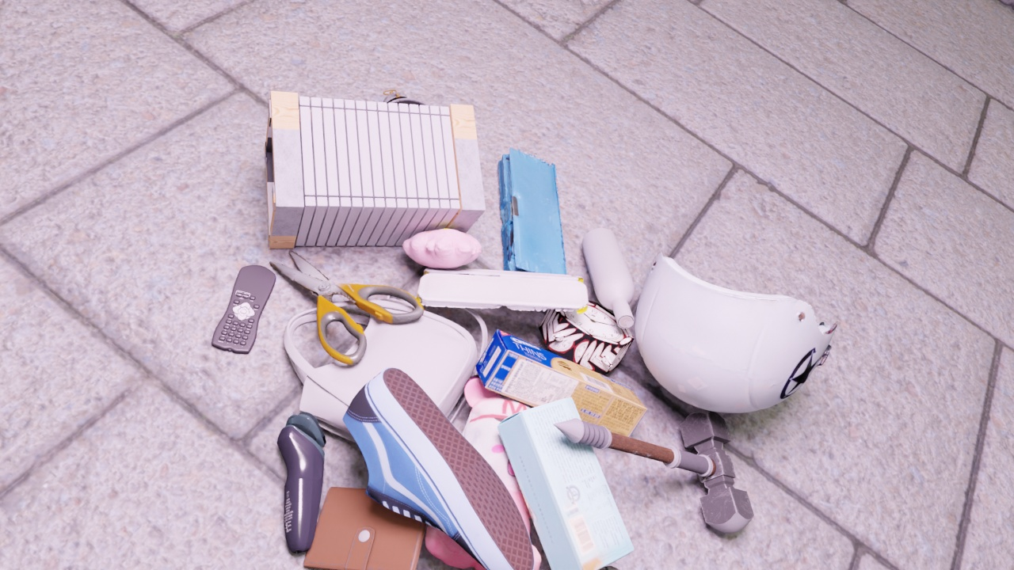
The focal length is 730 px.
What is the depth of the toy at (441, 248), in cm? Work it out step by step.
Edge pixels: (402, 247), (481, 247)
True span ≈ 10.0 cm
Span in the image = 481 - 402 = 79 px
Distance = focal length · true span / span in the image = 730 · 10.0 / 79 = 92.4 cm
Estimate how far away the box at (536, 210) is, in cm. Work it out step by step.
Edge pixels: (527, 154), (535, 272)
True span ≈ 17.2 cm
Span in the image = √((535 - 527)² + (272 - 154)²) = 118 px
Distance = focal length · true span / span in the image = 730 · 17.2 / 118 = 106.4 cm
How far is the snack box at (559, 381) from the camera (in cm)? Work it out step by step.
Edge pixels: (481, 356), (639, 422)
True span ≈ 20.2 cm
Span in the image = √((639 - 481)² + (422 - 356)²) = 171 px
Distance = focal length · true span / span in the image = 730 · 20.2 / 171 = 86.2 cm
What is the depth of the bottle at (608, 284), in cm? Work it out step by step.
Edge pixels: (596, 228), (628, 330)
True span ≈ 14.5 cm
Span in the image = √((628 - 596)² + (330 - 228)²) = 107 px
Distance = focal length · true span / span in the image = 730 · 14.5 / 107 = 98.9 cm
